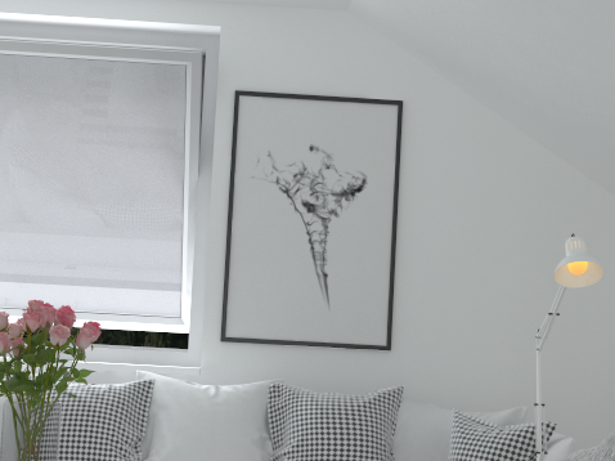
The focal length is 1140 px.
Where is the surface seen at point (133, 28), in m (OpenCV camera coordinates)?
(-0.77, -0.88, 5.05)

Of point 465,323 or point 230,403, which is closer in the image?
point 230,403

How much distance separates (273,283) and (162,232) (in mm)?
638

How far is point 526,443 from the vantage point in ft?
12.8

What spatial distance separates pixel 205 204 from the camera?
499cm

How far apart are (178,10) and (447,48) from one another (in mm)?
1181

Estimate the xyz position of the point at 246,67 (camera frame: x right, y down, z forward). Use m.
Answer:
(-0.26, -0.70, 4.93)

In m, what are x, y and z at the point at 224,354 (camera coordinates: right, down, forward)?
(-0.35, 0.52, 4.79)

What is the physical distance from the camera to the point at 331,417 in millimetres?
4261

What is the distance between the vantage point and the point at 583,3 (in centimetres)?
351

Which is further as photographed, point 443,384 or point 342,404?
point 443,384

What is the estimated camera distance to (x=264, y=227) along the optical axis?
15.9 feet

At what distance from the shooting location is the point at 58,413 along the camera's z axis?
10.6 ft

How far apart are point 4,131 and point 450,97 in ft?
6.34

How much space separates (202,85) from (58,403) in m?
2.27

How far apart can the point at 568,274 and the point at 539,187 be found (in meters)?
1.72

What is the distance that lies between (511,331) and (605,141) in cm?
93

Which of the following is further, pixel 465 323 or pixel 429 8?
pixel 465 323

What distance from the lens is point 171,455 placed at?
4174mm

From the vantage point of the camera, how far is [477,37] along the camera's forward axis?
14.1ft

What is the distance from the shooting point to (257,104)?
16.1ft
